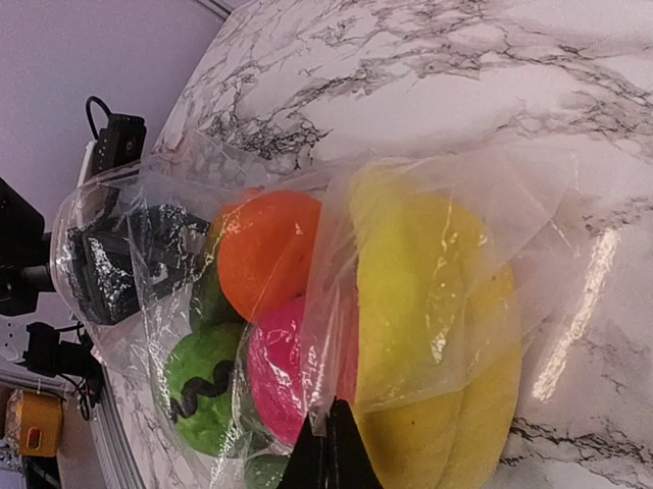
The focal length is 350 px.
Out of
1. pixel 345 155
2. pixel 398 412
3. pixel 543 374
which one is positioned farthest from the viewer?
pixel 345 155

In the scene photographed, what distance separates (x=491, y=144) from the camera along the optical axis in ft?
0.555

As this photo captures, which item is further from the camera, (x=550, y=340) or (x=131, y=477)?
(x=131, y=477)

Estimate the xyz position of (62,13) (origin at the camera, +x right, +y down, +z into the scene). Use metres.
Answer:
(-0.525, -0.470, 0.482)

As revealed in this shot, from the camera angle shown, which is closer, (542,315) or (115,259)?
(542,315)

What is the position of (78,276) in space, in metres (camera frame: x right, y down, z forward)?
(-0.152, 0.022, 0.187)

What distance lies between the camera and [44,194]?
22.92 inches

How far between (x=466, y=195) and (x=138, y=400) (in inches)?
16.29

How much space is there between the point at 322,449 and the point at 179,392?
0.353ft

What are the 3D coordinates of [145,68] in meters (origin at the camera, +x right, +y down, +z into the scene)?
(-0.374, -0.376, 0.638)

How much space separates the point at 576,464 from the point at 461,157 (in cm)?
16.3

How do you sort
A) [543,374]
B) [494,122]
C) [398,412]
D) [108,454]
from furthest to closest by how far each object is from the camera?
[108,454]
[494,122]
[543,374]
[398,412]

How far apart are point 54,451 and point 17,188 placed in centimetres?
69.4

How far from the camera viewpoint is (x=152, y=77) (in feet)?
2.146

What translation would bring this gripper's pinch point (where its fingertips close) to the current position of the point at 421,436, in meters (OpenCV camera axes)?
(0.032, 0.011, 0.005)

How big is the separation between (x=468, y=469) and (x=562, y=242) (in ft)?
0.341

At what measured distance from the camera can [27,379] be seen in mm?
627

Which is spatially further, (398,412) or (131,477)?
(131,477)

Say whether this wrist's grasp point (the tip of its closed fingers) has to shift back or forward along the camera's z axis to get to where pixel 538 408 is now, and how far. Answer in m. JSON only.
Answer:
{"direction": "forward", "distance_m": 0.023}

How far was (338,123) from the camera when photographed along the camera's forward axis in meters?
0.260

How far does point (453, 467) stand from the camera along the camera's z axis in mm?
108

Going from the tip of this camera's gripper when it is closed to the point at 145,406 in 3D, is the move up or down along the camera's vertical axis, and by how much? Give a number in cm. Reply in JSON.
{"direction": "down", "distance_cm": 13.9}

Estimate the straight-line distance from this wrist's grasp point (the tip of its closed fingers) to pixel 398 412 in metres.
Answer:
0.025

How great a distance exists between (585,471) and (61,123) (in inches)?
33.95

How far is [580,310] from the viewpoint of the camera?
118 millimetres

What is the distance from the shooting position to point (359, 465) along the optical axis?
0.210 ft

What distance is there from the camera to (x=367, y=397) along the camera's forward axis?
9.9cm
